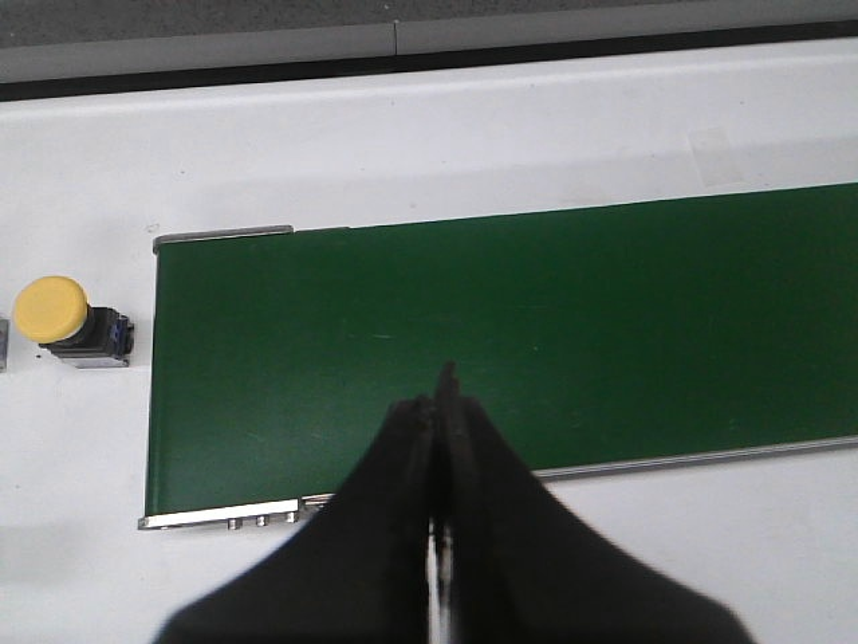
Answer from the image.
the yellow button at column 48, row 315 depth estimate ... 35.2 centimetres
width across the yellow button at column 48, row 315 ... 3.6 centimetres
